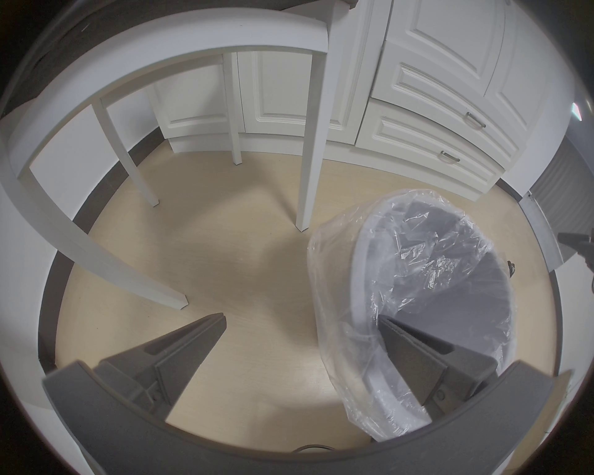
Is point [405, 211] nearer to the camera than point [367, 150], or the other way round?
point [405, 211]
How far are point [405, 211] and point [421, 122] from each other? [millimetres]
around 531 mm
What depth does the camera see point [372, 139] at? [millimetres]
around 479 mm
